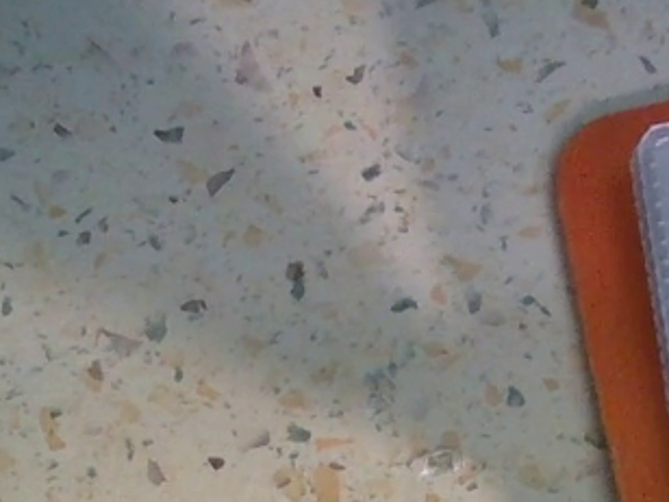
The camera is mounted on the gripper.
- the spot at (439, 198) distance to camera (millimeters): 100
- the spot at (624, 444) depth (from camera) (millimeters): 98
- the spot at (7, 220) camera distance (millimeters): 98
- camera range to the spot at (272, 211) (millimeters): 99
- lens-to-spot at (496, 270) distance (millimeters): 100
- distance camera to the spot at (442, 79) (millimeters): 101
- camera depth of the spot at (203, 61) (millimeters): 100
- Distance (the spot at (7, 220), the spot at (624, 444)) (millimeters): 76
